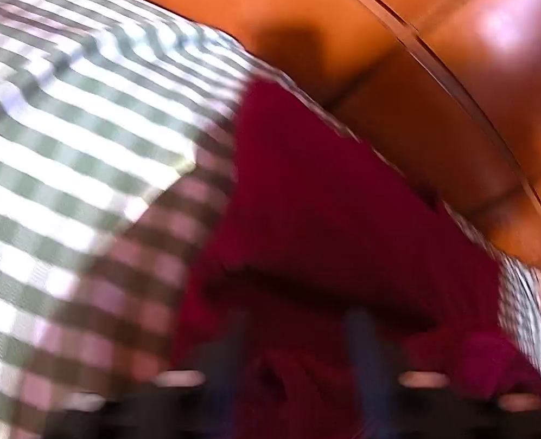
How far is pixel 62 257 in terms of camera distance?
15.8 centimetres

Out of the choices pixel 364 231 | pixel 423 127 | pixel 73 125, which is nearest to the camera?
pixel 73 125

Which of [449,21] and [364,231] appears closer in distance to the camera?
[364,231]

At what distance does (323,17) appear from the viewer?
380mm

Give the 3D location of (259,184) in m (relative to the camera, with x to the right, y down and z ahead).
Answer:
(-0.008, -0.026, 0.251)

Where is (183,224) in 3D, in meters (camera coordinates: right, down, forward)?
(-0.056, 0.003, 0.213)

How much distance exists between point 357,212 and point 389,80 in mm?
274

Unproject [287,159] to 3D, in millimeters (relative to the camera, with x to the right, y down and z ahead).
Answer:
(13, -49, 271)

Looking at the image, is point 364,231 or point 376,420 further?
point 364,231

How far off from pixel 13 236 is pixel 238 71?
273 mm

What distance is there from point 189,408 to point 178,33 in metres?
0.33

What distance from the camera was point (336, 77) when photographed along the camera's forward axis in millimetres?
452

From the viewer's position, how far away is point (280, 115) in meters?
0.29

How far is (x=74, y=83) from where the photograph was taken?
0.20 meters

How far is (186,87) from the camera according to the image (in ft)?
0.88

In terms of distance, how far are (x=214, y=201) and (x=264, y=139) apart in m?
0.07

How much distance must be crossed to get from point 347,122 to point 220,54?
0.835 ft

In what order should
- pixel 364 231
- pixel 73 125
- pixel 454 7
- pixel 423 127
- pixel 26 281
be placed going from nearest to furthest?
pixel 26 281 < pixel 73 125 < pixel 364 231 < pixel 454 7 < pixel 423 127

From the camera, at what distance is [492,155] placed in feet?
1.71

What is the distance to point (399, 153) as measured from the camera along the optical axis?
1.809 ft

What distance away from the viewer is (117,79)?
22.5 centimetres

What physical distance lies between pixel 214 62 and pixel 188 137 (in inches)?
4.86

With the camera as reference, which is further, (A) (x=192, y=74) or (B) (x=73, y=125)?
(A) (x=192, y=74)
